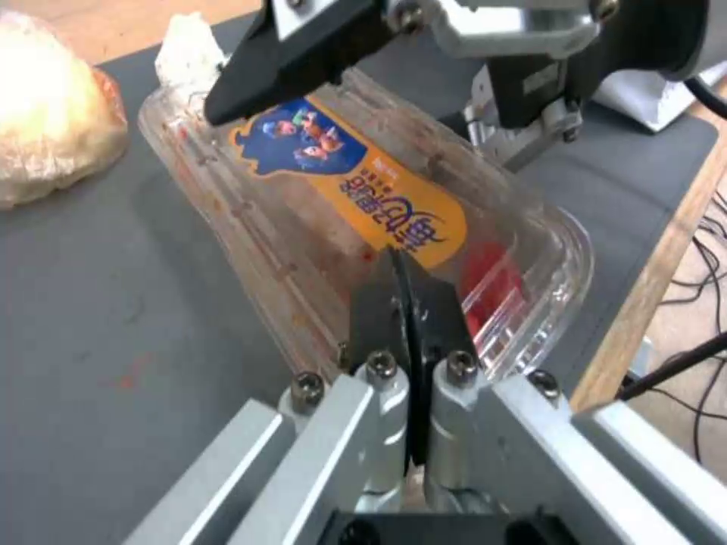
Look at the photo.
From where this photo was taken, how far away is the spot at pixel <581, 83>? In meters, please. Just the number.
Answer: 0.130
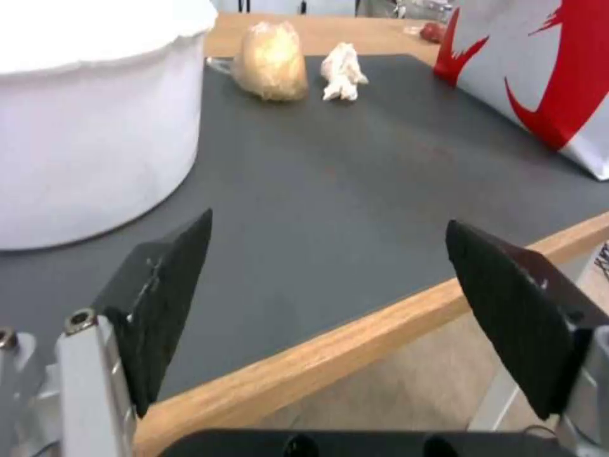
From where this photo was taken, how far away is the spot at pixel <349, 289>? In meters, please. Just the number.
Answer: 0.201
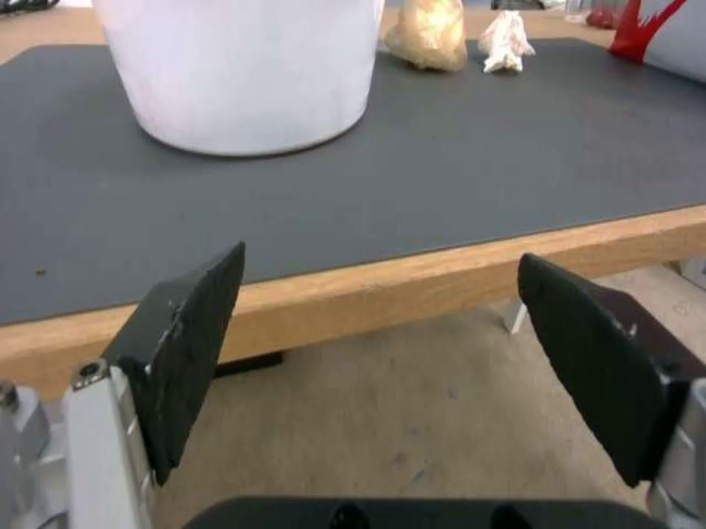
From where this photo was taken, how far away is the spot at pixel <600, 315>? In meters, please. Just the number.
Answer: 0.089
